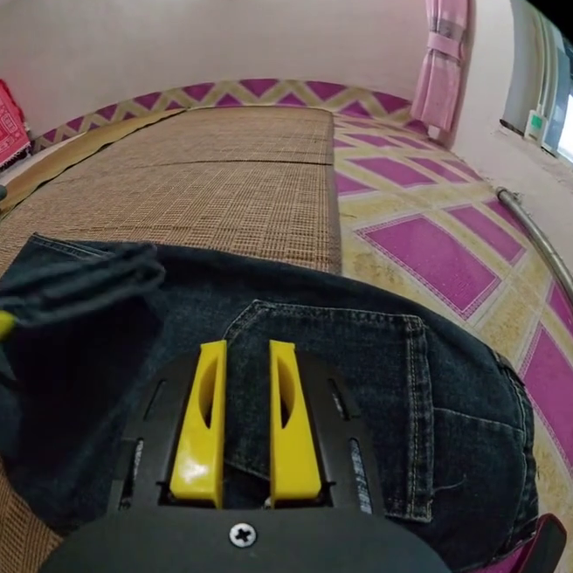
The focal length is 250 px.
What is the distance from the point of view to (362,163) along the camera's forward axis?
0.644 metres

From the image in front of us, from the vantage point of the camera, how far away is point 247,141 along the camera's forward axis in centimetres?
74.3

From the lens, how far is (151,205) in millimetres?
422

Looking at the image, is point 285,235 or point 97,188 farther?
point 97,188

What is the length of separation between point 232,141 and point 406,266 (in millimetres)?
678

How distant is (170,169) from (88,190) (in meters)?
0.237

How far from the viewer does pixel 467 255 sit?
38.5 centimetres

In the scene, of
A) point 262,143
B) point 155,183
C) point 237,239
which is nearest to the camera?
point 237,239

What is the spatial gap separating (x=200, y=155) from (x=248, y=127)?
0.413 m

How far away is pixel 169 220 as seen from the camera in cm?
38.0

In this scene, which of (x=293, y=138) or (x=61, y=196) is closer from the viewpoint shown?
(x=61, y=196)

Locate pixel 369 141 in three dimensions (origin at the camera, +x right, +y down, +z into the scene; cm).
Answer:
(33.3, -57.5, 88.6)

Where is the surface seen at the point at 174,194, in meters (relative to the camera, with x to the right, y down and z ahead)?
(-0.213, -0.192, 0.451)

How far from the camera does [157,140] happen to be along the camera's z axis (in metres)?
0.846

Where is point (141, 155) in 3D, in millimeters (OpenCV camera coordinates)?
(-457, -464, 694)

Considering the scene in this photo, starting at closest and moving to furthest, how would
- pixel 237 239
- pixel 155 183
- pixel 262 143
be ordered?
pixel 237 239 → pixel 155 183 → pixel 262 143

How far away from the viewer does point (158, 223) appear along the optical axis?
1.229 feet

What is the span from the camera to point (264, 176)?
1.678 ft

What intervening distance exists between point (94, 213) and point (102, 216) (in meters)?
0.038

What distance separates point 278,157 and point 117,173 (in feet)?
1.483

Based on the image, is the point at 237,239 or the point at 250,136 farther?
the point at 250,136

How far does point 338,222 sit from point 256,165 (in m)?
0.292

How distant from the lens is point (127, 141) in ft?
3.059
